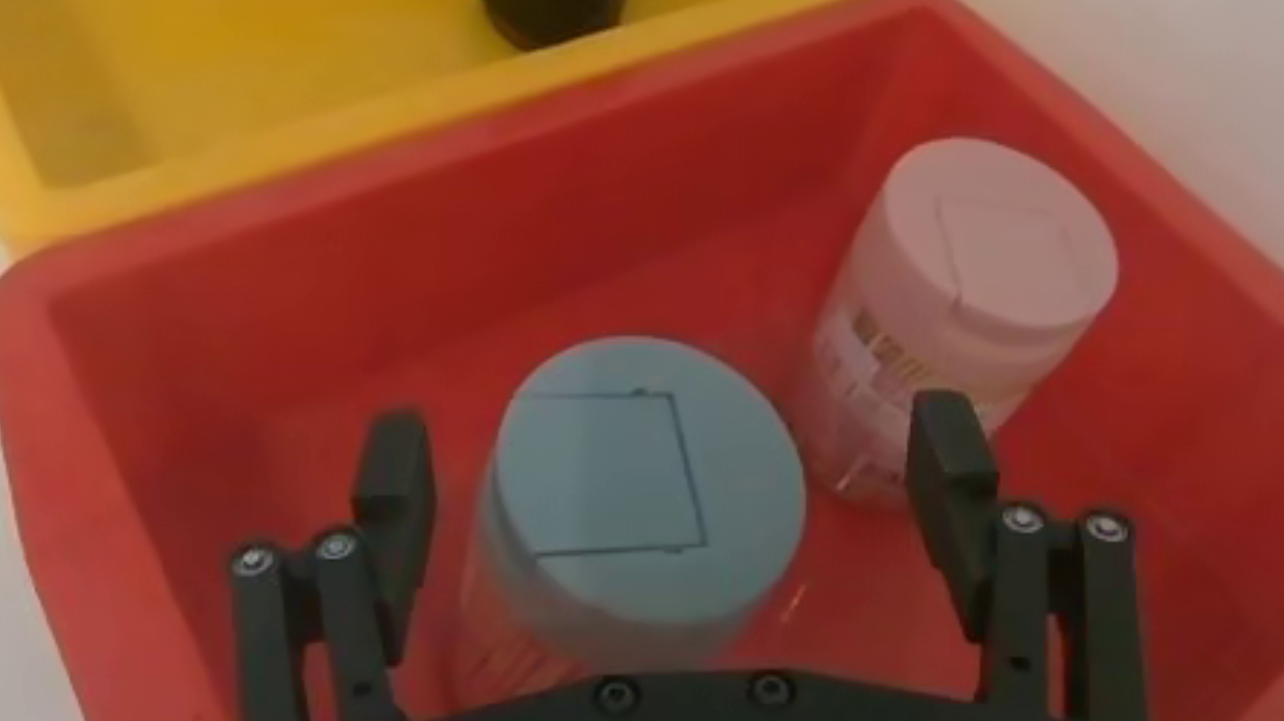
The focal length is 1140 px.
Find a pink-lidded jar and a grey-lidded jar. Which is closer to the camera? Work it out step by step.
Pink-lidded jar: pixel (972, 270), depth ≈ 21.8 cm
Grey-lidded jar: pixel (642, 487), depth ≈ 17.2 cm
Compare the depths: 17.2 < 21.8
Closer: grey-lidded jar
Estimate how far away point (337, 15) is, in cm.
35.0
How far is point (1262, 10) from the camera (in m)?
0.300
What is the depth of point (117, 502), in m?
0.170
